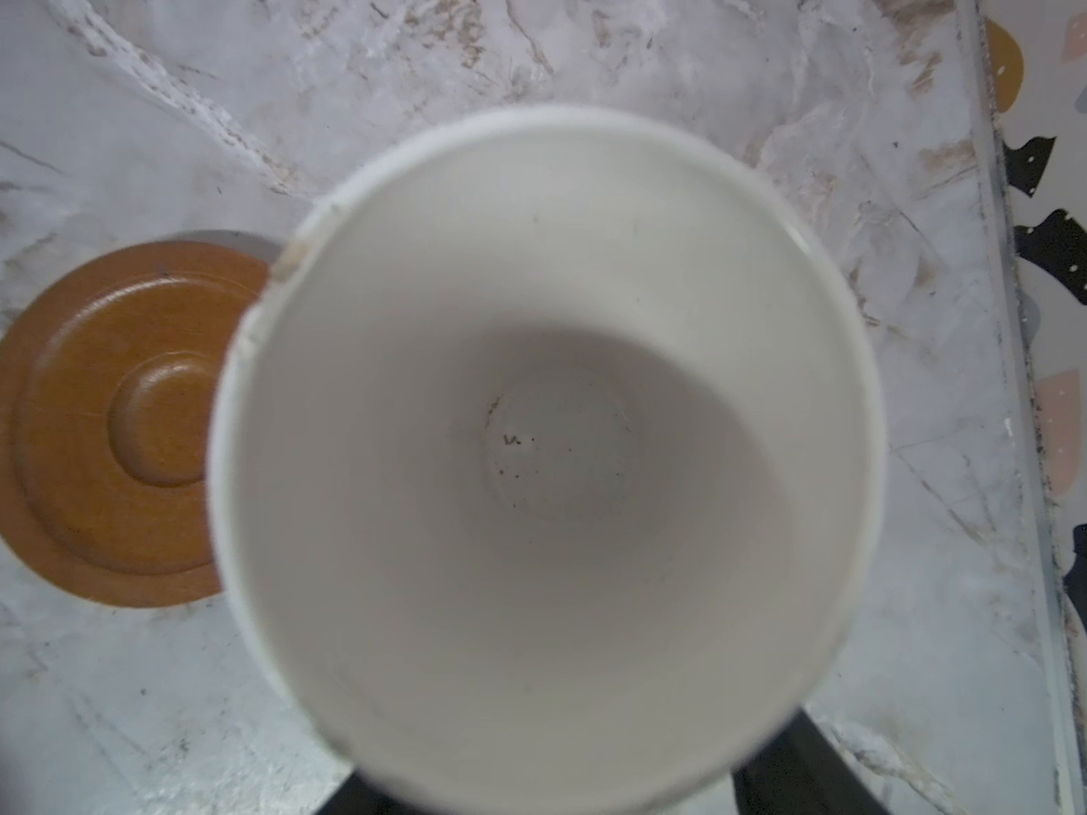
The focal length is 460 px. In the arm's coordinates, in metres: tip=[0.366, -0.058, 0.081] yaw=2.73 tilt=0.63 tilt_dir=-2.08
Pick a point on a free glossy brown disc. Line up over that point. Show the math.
Free glossy brown disc: at (105, 363)
Spot straight below the gripper: (581, 589)
Error right in the picture ≈ -0.153 m
Error up in the picture ≈ 0.072 m
Picture right, in the arm's axes = (cos(yaw), sin(yaw)) = (cos(2.73), sin(2.73)) = (-0.916, 0.400)
Picture up, in the arm's axes = (-sin(yaw), cos(yaw)) = (-0.400, -0.916)
Move = error right × picture right + error up × picture up = -0.153 × (-0.916, 0.400) + 0.072 × (-0.400, -0.916) = (0.111, -0.127) m
Target = tip + move = (0.366, -0.058) + (0.111, -0.127) = (0.477, -0.185) m
Length of the move = √(0.111² + (-0.127)²) = 0.169 m
Lined up to begin with (within 0.02 m)? 0.169 ≥ 0.02, so no
